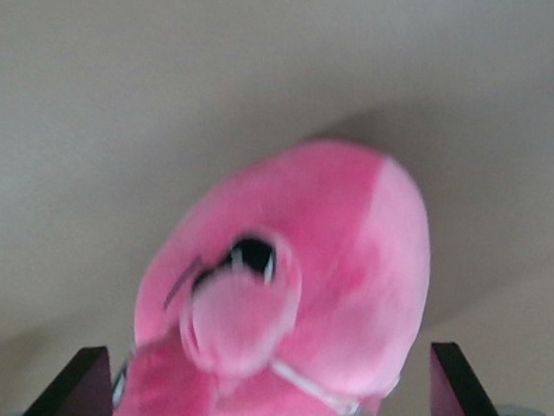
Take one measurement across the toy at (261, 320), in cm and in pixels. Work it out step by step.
Physical size ~ 14.1 cm
Edges: (140, 291), (405, 356)
Apparent size = sqrt((405 - 140)**2 + (356 - 291)**2) = 273 px
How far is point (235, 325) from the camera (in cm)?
18.9
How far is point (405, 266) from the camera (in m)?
0.268
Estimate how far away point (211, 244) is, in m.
0.252
